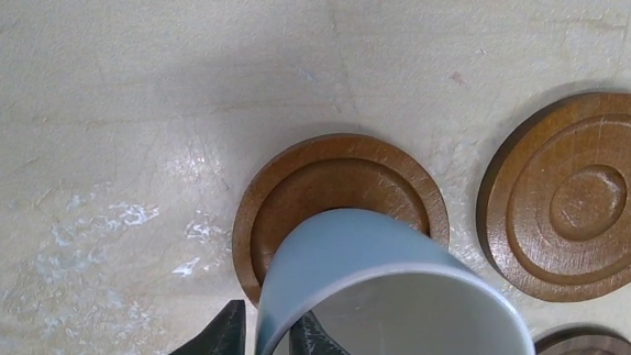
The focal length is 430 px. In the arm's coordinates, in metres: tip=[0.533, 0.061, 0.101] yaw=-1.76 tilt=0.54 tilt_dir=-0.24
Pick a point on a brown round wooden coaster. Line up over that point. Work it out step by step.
Brown round wooden coaster: at (333, 172)
Going straight down, the gripper lands at: (267, 308)
Gap right in the image ≈ 0.031 m
Gap up in the image ≈ 0.039 m
Image right, in the arm's axes = (cos(yaw), sin(yaw)) = (cos(-1.76), sin(-1.76)) = (-0.188, -0.982)
Image up, in the arm's axes = (-sin(yaw), cos(yaw)) = (0.982, -0.188)
Move = gap right · image right + gap up · image up = 0.031 · (-0.188, -0.982) + 0.039 · (0.982, -0.188) = (0.032, -0.038) m
Goal = tip + move = (0.533, 0.061) + (0.032, -0.038) = (0.565, 0.023) m
Distance to move = √(0.032² + (-0.038)²) = 0.050 m
Lined up before the move (within 0.02 m)? 0.050 ≥ 0.02, so no
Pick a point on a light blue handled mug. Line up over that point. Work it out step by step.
Light blue handled mug: at (389, 294)
Going straight down, the gripper lands at: (267, 308)
Gap right in the image ≈ 0.061 m
Gap up in the image ≈ -0.022 m, ignoring height (the point only appears above the landing spot because of the viewpoint)
Image right, in the arm's axes = (cos(yaw), sin(yaw)) = (cos(-1.76), sin(-1.76)) = (-0.188, -0.982)
Image up, in the arm's axes = (-sin(yaw), cos(yaw)) = (0.982, -0.188)
Move = gap right · image right + gap up · image up = 0.061 · (-0.188, -0.982) + (-0.022) · (0.982, -0.188) = (-0.033, -0.056) m
Goal = tip + move = (0.533, 0.061) + (-0.033, -0.056) = (0.500, 0.005) m
Distance to move = √((-0.033)² + (-0.056)²) = 0.065 m
Lined up before the move (within 0.02 m)? 0.065 ≥ 0.02, so no
